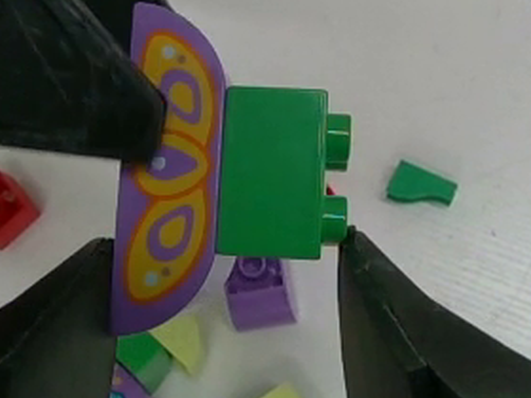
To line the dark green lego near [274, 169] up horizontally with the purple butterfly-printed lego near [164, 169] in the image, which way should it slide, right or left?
left
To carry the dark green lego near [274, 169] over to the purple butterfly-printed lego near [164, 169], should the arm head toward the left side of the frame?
yes
